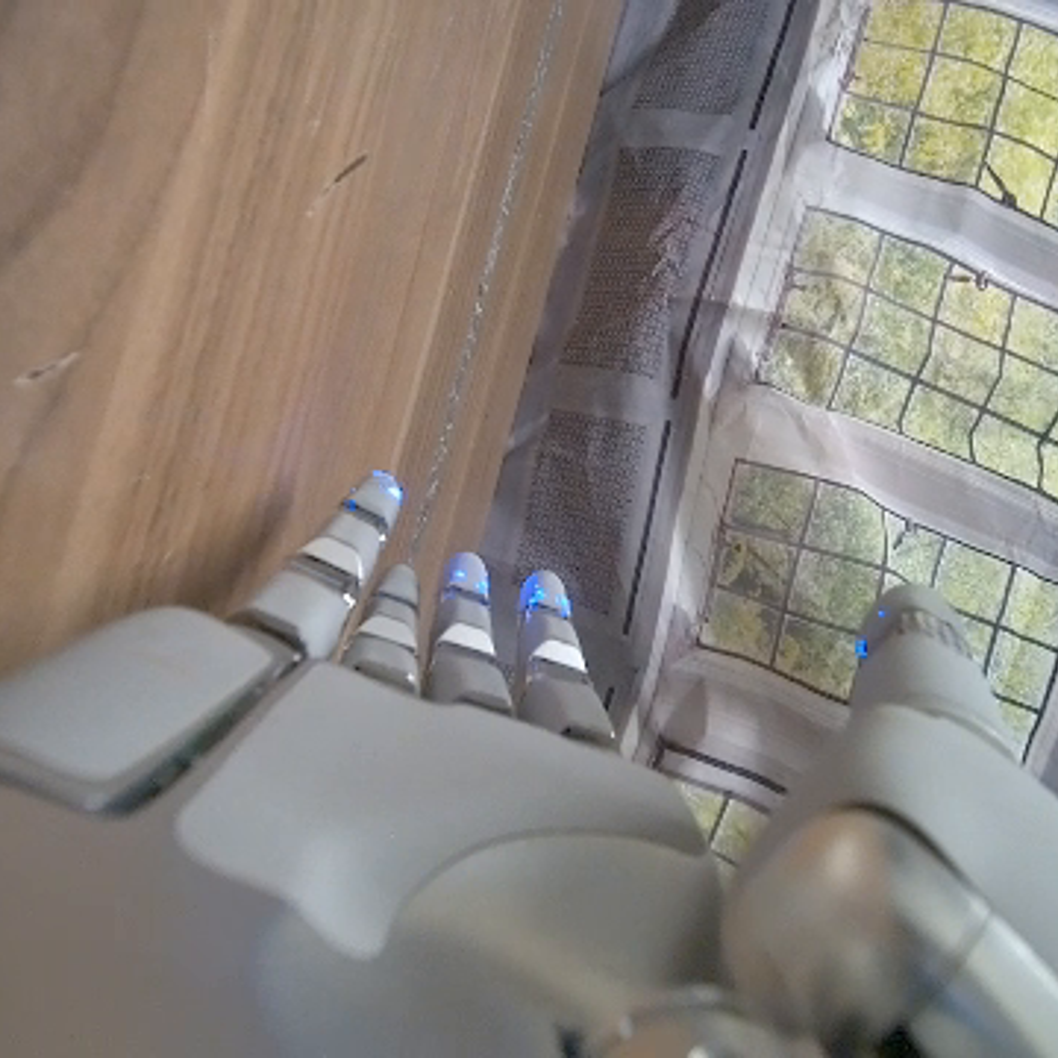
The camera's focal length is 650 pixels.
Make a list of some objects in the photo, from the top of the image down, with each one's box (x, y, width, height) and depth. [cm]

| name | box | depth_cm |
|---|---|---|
| grey perforated panel | [635, 0, 135, 115] | 61.8 |
| grey perforated panel | [561, 147, 159, 232] | 60.5 |
| grey perforated panel | [517, 411, 132, 203] | 60.7 |

